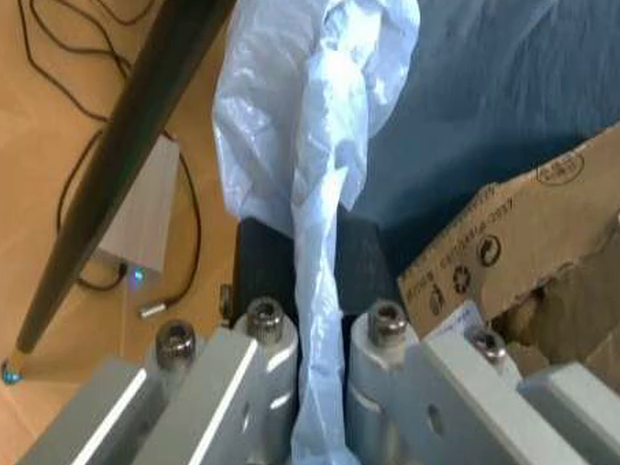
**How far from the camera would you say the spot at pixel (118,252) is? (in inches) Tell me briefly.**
In camera coordinates, the spot at pixel (118,252) has a depth of 32.2 inches.

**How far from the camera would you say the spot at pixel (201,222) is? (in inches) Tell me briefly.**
In camera coordinates, the spot at pixel (201,222) has a depth of 39.7 inches.

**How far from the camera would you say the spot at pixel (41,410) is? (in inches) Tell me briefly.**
In camera coordinates, the spot at pixel (41,410) has a depth of 27.3 inches.

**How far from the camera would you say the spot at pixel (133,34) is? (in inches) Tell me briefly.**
In camera coordinates, the spot at pixel (133,34) has a depth of 41.8 inches.

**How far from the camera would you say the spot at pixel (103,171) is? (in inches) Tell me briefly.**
In camera coordinates, the spot at pixel (103,171) has a depth of 16.2 inches.

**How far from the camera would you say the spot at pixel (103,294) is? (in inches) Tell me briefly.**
In camera coordinates, the spot at pixel (103,294) has a depth of 32.2 inches.

